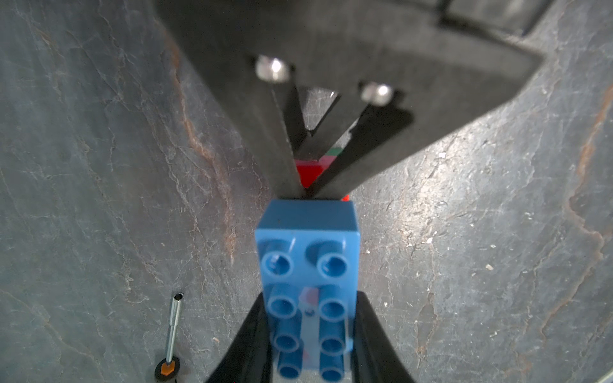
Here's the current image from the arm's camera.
Question: In tool terms, how much left/right and up/down until the tool tip points at the long blue brick near (308, 226)?
A) left by 0.0 centimetres, then up by 4.7 centimetres
B) left by 0.0 centimetres, then down by 4.7 centimetres
Answer: A

Question: Left or right of the claw is the orange-and-black nut driver near (170, 338)?
A) left
B) right
Answer: A

Question: How far vertically does the orange-and-black nut driver near (170, 338) sit from the gripper's forward line, in the gripper's own frame?
A) down by 15.2 centimetres
B) up by 15.2 centimetres
Answer: A

Question: Ignoring left-right and up-down, how far ahead of the fingers along the gripper's axis is the orange-and-black nut driver near (170, 338)?
A) 3.7 centimetres
B) 7.4 centimetres
C) 30.2 centimetres
D) 15.0 centimetres
Answer: B

